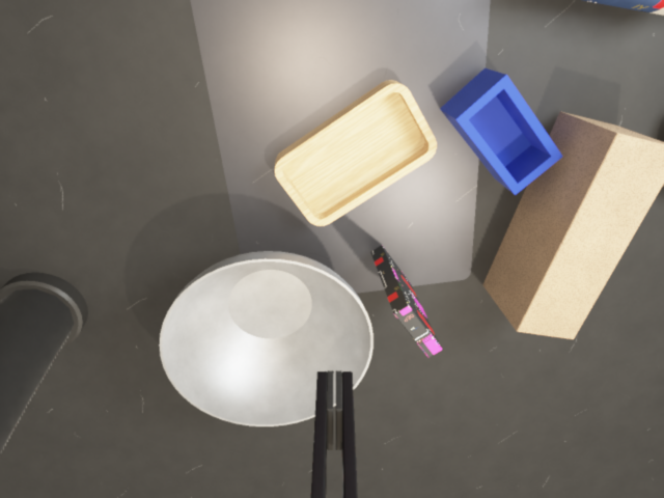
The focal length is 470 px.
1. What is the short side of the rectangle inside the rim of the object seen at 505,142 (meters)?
0.039 metres.
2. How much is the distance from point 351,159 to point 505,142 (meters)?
0.158 metres.
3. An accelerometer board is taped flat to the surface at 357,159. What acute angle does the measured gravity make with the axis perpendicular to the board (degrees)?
0°.
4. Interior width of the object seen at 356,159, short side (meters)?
0.069 metres.
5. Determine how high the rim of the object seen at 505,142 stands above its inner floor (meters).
0.040 metres.
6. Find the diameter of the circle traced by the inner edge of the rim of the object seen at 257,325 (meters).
0.206 metres.
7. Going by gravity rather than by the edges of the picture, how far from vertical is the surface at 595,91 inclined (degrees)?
90°.
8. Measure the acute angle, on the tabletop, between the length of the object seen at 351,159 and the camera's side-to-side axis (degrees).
33°.
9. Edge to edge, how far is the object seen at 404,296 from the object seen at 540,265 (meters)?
0.090 metres.
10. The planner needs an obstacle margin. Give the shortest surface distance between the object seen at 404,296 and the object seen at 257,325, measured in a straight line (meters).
0.025 metres.
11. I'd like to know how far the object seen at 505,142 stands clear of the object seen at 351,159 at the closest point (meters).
0.020 metres.
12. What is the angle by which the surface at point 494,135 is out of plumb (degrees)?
90°.
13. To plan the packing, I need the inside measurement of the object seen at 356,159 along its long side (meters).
0.133 metres.
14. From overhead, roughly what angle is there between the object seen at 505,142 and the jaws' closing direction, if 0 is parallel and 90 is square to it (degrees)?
47°.
